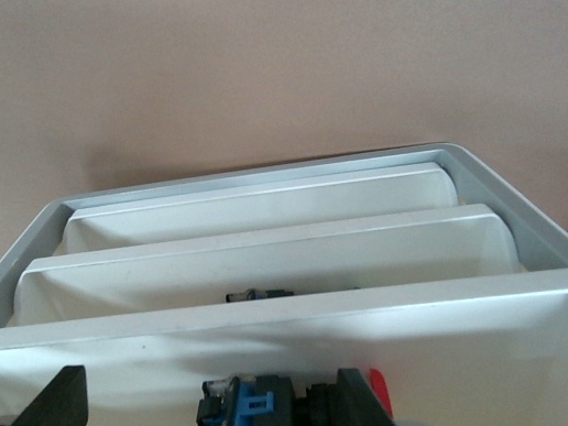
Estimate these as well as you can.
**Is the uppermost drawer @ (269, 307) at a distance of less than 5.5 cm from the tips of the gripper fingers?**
yes

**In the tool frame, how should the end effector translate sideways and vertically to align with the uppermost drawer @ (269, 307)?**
right by 2.2 cm; up by 3.1 cm

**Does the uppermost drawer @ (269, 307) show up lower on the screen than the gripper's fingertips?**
no

